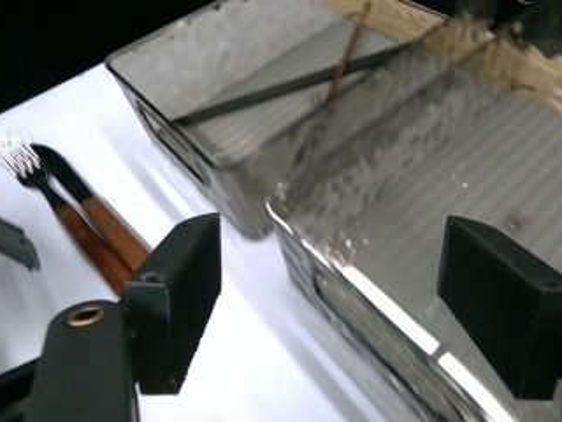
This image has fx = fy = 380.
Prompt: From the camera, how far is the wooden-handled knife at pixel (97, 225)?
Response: 0.276 meters

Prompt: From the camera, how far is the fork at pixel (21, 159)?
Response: 0.337 meters

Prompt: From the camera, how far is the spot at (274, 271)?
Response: 0.245 meters

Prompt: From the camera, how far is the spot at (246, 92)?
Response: 0.351 meters

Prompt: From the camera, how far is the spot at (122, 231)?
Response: 0.269 meters

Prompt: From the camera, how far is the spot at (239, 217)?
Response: 0.238 meters

